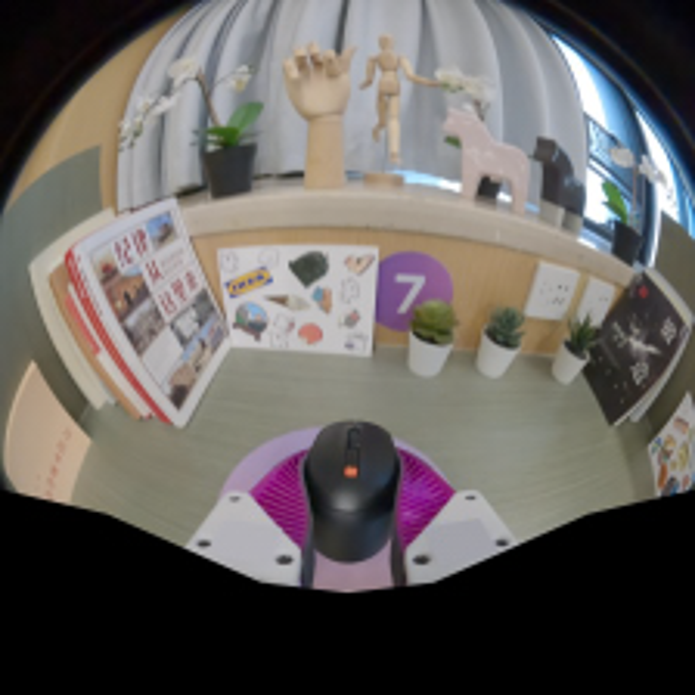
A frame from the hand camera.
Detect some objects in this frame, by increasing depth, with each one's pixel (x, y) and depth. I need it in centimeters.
- magazine: [138, 280]; 21.8 cm
- purple round mat: [246, 476]; 23.6 cm
- pink horse figurine: [482, 156]; 28.3 cm
- white wall socket: [553, 286]; 30.3 cm
- small potted succulent: [432, 324]; 31.5 cm
- small potted succulent: [501, 339]; 32.2 cm
- purple round sign: [408, 280]; 33.4 cm
- magazine: [311, 299]; 34.7 cm

